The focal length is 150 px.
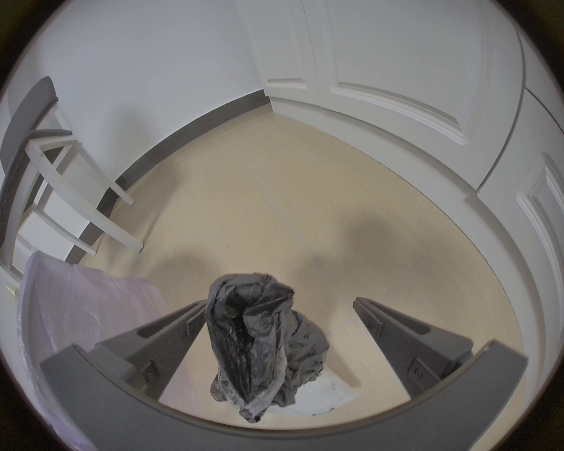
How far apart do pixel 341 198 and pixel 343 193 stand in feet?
0.048

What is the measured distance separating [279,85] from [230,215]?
19.96 inches

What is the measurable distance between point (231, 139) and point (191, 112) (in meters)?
0.370

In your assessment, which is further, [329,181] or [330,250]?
[329,181]

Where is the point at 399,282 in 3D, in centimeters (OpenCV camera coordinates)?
(16.7, 8.0, 17.4)

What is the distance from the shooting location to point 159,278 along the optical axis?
10.50 inches

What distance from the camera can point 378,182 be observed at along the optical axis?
27.6cm

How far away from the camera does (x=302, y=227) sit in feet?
0.848

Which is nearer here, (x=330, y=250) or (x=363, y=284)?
(x=363, y=284)

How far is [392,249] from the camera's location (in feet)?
0.664

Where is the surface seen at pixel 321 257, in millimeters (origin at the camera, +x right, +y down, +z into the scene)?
(59, 48, 224)

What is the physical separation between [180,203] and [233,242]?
251mm

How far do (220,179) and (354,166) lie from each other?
0.348 m

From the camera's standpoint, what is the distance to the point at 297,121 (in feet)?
1.668

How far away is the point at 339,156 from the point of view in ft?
1.128

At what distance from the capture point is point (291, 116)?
0.530 metres

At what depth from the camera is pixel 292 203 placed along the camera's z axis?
0.293 m

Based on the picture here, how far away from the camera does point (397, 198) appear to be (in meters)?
0.246

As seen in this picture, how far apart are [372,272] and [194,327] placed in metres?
0.218

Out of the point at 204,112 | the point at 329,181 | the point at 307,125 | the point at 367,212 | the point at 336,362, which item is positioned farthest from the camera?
the point at 204,112

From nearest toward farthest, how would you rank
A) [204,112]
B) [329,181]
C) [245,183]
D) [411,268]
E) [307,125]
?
1. [411,268]
2. [329,181]
3. [245,183]
4. [307,125]
5. [204,112]

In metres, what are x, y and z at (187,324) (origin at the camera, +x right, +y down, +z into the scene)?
(-0.048, 0.050, 0.061)

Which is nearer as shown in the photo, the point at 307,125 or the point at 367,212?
the point at 367,212
